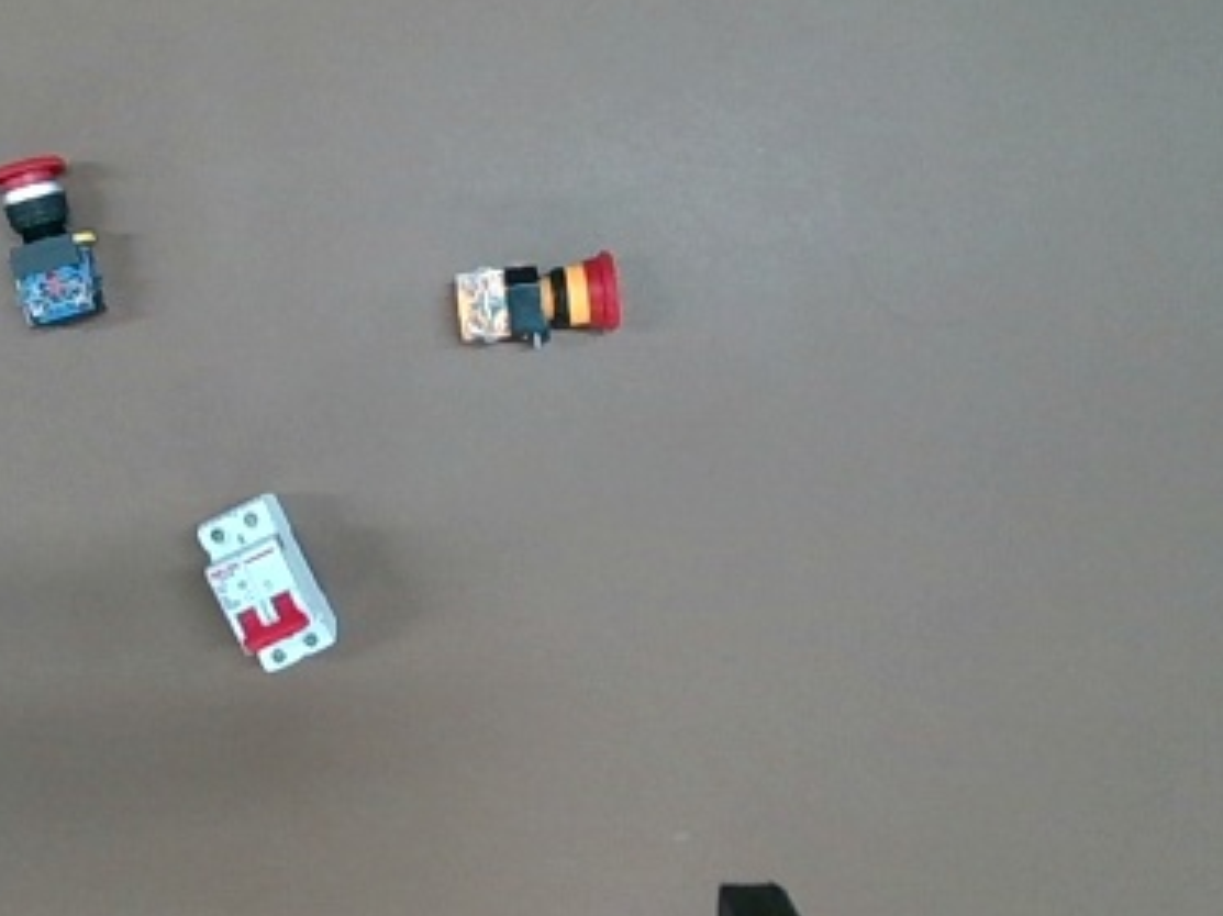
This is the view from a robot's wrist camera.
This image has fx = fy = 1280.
the circuit breaker at <265, 588> depth from viewpoint - 58.1 cm.
the circuit breaker at <265, 588> width - 4.5 cm.
estimated depth of the red emergency-stop button at <44, 242> - 60.4 cm.
the striped pushbutton at <542, 301> depth estimate - 60.8 cm.
the circuit breaker at <265, 588> long side - 7.9 cm.
